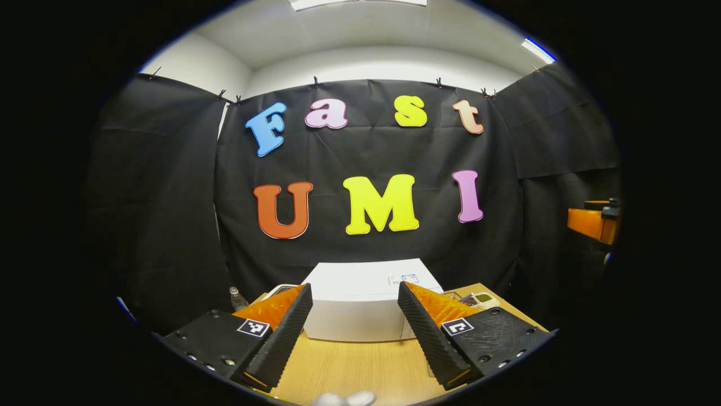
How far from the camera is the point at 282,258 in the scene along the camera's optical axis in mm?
814

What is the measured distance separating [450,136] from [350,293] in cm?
96.5

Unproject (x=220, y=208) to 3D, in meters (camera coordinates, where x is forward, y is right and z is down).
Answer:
(0.771, -0.762, 0.019)

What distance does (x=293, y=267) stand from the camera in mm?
814

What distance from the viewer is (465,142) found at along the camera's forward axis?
842 millimetres

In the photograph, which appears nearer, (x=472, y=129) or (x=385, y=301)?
(x=385, y=301)

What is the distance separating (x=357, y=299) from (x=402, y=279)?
0.526 feet

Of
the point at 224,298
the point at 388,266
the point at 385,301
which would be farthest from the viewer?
the point at 224,298

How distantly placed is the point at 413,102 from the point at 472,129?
1.317 ft

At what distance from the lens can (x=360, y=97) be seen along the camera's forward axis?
2.869 feet

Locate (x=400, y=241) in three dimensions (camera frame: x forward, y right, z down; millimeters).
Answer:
(849, 200, 198)

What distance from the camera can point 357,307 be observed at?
0.392 metres

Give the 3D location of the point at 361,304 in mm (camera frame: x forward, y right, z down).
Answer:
(391, 4, 280)

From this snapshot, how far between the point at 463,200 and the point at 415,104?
686 mm

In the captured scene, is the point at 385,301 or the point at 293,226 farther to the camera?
the point at 293,226

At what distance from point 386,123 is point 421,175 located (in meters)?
0.372

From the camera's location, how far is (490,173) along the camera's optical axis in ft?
2.702

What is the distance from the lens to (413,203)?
2.821 ft

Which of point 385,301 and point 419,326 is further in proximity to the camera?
point 385,301

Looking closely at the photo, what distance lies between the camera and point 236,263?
2.618ft

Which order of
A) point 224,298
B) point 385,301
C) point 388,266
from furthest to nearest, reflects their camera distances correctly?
point 224,298
point 388,266
point 385,301

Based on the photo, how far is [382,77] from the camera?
896 mm

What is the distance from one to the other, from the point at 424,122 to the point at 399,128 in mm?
170
